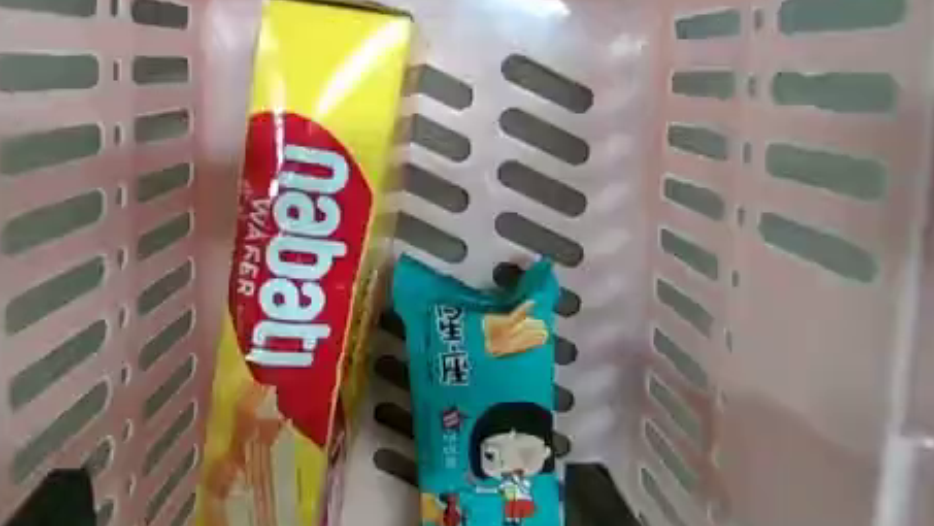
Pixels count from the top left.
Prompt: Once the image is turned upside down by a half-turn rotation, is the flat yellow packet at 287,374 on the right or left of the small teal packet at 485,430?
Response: right

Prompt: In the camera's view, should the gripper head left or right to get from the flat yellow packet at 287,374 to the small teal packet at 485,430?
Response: right

